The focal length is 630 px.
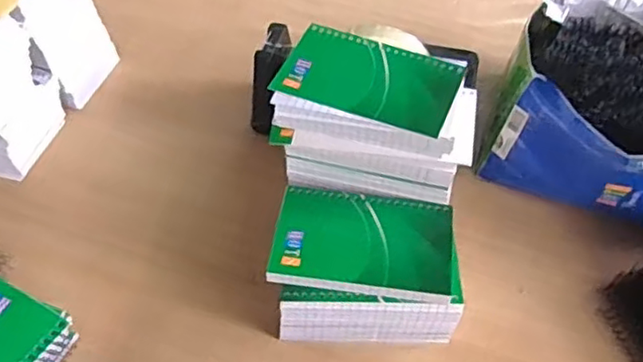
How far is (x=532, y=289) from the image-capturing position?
1.714 ft

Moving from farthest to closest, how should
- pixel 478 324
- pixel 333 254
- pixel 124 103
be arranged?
pixel 124 103
pixel 478 324
pixel 333 254

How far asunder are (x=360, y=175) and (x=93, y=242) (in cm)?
24.5

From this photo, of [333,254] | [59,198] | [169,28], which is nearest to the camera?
[333,254]

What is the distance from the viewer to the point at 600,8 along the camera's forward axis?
543 millimetres

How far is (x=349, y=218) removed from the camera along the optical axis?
18.77 inches

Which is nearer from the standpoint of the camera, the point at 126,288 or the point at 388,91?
the point at 388,91

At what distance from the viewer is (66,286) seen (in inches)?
20.60

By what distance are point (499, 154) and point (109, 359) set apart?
1.185 feet

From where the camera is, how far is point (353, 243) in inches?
18.10

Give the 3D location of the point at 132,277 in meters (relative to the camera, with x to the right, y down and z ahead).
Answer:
(-0.157, 0.081, 0.534)

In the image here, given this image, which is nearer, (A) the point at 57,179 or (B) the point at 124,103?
(A) the point at 57,179

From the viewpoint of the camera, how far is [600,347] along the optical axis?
1.585 ft

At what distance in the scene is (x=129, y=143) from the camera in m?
0.638

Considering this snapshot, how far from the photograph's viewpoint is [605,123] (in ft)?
1.559

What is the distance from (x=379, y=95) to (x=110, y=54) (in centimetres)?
36.6

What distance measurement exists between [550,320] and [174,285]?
12.12 inches

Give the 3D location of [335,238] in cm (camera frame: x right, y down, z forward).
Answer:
(1.0, 4.2, 46.3)

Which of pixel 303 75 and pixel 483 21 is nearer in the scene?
pixel 303 75

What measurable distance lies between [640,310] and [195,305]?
0.353m

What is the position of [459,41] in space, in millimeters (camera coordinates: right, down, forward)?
(165, -167, 738)

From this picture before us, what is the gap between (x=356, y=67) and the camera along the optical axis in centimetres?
47.3
